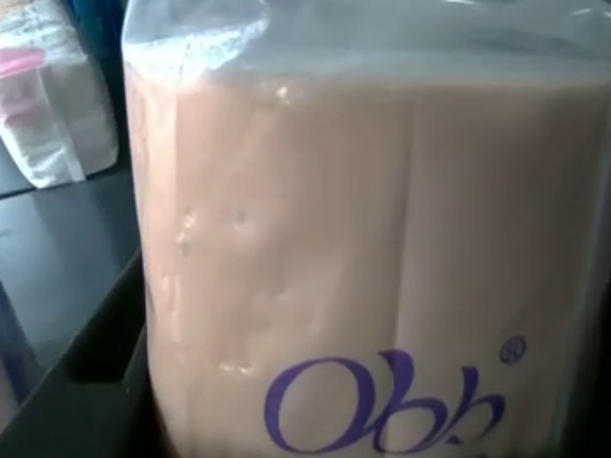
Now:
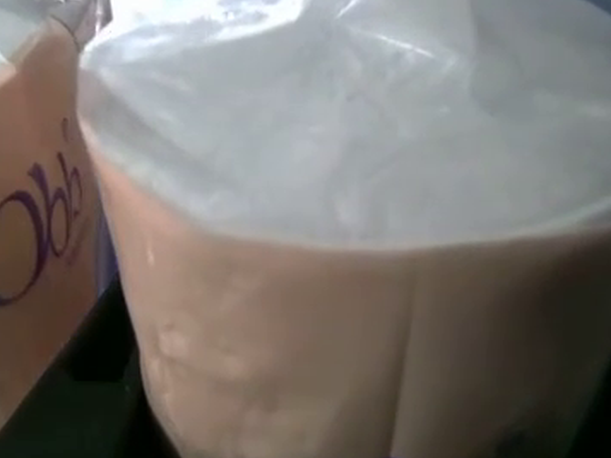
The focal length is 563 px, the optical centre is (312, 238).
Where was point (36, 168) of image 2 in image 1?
out of view
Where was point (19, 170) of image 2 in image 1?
out of view
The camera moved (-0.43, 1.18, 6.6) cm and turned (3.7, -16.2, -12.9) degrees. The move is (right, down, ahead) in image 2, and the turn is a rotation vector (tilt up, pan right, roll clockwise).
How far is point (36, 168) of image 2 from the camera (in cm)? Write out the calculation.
Match in image 1: out of view, so can't triangulate
Depth by eye ≈ 10.5 cm
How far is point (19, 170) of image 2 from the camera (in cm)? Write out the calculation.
Match in image 1: out of view, so can't triangulate
Depth by eye ≈ 10.0 cm
